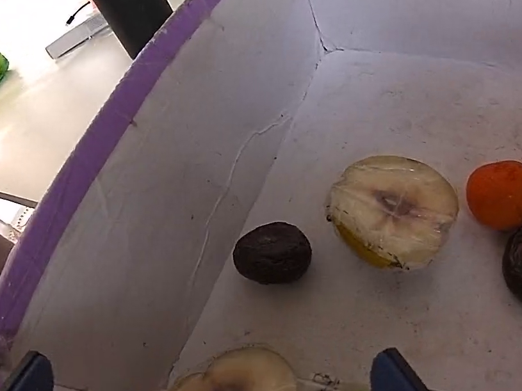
**open gripper how much for the dark scaly fruit seen at (273,253) in inches?**
Roughly 1.6 inches.

**Report the depth value at the dark scaly fruit seen at (273,253). I need it in inches.**
Roughly 7.5 inches.

